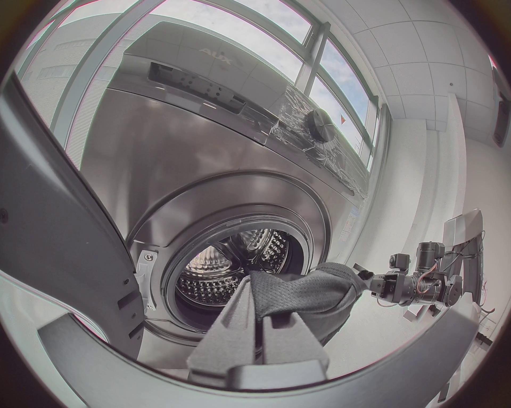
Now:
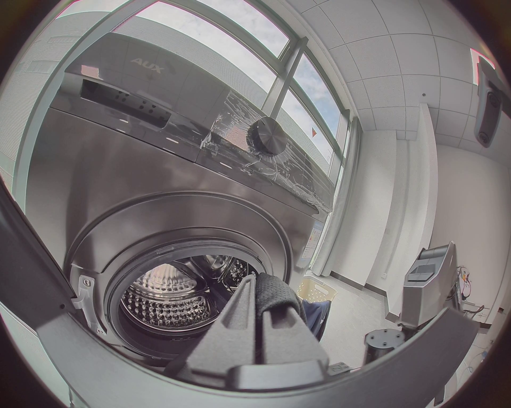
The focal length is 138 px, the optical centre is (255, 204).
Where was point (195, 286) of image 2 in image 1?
[230, 266]
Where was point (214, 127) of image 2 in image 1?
[280, 116]
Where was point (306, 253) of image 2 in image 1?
[342, 236]
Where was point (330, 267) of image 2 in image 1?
[354, 259]
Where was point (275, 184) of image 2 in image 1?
[324, 168]
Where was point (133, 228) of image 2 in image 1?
[205, 204]
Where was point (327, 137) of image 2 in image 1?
[356, 125]
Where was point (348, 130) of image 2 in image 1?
[377, 117]
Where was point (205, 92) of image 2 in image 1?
[269, 83]
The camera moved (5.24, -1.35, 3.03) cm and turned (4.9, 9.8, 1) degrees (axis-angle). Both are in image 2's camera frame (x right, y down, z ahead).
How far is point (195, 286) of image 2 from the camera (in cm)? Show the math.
In image 1: (230, 266)
Lens distortion: too large to triangulate
Depth by eye: about 51.3 cm
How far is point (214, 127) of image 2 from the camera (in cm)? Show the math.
In image 1: (280, 116)
Lens distortion: too large to triangulate
Depth by eye: about 15.2 cm
